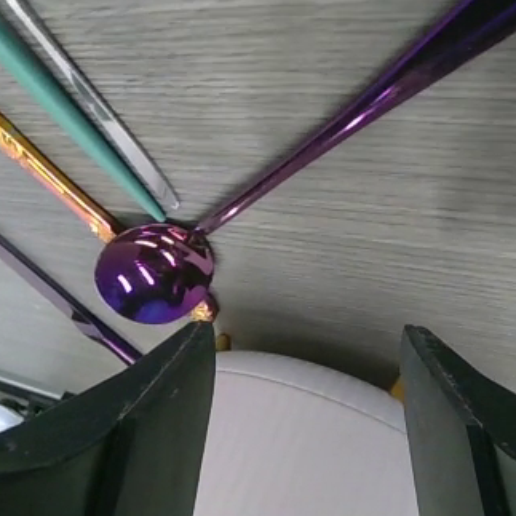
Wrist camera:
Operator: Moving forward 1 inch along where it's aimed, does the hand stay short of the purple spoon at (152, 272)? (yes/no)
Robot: yes
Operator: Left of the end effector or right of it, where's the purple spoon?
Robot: left
